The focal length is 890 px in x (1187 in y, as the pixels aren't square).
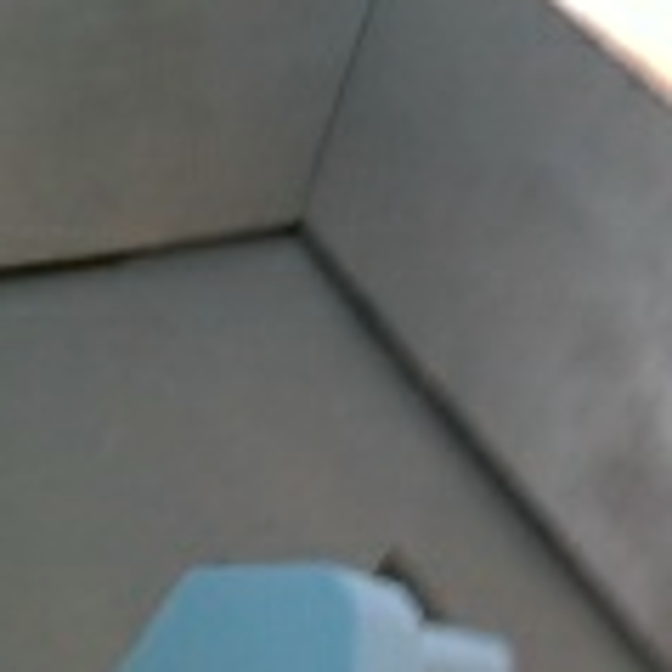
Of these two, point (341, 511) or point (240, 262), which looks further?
point (240, 262)

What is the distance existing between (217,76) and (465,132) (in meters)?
0.15

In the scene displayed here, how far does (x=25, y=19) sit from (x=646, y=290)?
0.34m

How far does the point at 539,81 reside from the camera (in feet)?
1.79

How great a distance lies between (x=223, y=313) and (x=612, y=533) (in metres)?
0.23

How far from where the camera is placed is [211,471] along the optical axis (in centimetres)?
41.6

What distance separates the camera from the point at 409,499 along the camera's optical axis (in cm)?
44.9

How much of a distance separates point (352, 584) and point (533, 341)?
30.9 centimetres

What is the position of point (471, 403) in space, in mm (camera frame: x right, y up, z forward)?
(76, -28, 489)

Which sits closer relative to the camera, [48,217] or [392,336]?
[48,217]

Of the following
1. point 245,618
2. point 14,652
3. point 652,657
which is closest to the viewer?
point 245,618

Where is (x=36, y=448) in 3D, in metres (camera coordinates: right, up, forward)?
(-0.122, -0.035, 0.392)

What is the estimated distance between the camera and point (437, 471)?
47.1 cm

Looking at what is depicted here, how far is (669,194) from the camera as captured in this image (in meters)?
0.49

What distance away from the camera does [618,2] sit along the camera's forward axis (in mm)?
627

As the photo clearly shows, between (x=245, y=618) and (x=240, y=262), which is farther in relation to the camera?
(x=240, y=262)

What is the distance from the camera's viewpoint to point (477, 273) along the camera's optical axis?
0.52m

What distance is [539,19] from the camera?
1.842 ft

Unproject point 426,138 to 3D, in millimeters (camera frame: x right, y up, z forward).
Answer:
(58, 94, 558)

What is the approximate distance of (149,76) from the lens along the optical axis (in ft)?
1.64

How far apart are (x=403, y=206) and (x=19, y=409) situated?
24.1cm

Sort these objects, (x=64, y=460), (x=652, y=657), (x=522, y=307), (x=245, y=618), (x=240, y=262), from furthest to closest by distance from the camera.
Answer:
(x=240, y=262) > (x=522, y=307) > (x=652, y=657) > (x=64, y=460) > (x=245, y=618)

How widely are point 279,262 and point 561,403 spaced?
0.601ft
